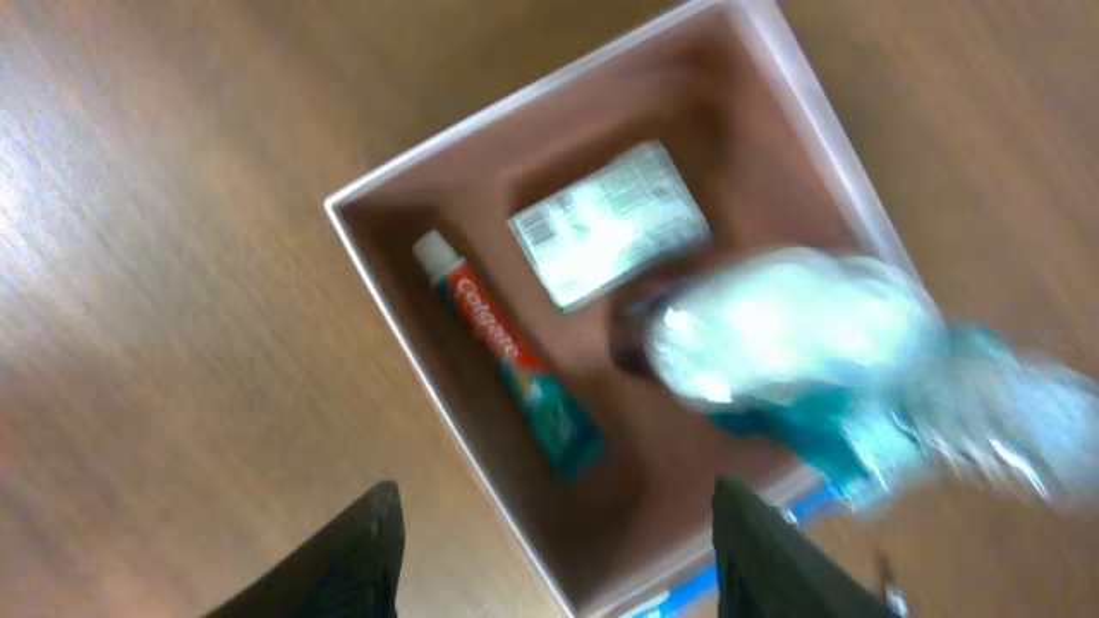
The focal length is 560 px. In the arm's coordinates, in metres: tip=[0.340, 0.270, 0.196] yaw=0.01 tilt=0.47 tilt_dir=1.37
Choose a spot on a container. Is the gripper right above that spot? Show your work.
Container: at (699, 84)
Spot straight below the gripper: (506, 387)
Error right in the image ≈ 0.101 m
Error up in the image ≈ 0.160 m
Image right, in the arm's axes = (cos(yaw), sin(yaw)) = (cos(0.01), sin(0.01)) = (1.000, 0.010)
Image up, in the arm's axes = (-sin(yaw), cos(yaw)) = (-0.010, 1.000)
Move = error right * image right + error up * image up = 0.101 * (1.000, 0.010) + 0.160 * (-0.010, 1.000) = (0.099, 0.161) m
Target = tip + move = (0.340, 0.270) + (0.099, 0.161) = (0.439, 0.431) m
Distance to move = sqrt(0.099^2 + 0.161^2) = 0.189 m
Lined up (within 0.02 m)? 0.189 >= 0.02, so no
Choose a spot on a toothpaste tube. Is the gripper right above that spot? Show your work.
Toothpaste tube: at (562, 428)
Spot straight below the gripper: (506, 387)
Error right in the image ≈ 0.029 m
Error up in the image ≈ -0.021 m
Image right, in the arm's axes = (cos(yaw), sin(yaw)) = (cos(0.01), sin(0.01)) = (1.000, 0.010)
Image up, in the arm's axes = (-sin(yaw), cos(yaw)) = (-0.010, 1.000)
Move = error right * image right + error up * image up = 0.029 * (1.000, 0.010) + (-0.021) * (-0.010, 1.000) = (0.029, -0.021) m
Target = tip + move = (0.340, 0.270) + (0.029, -0.021) = (0.369, 0.249) m
Distance to move = sqrt(0.029^2 + (-0.021)^2) = 0.036 m
Lined up (within 0.02 m)? 0.036 >= 0.02, so no
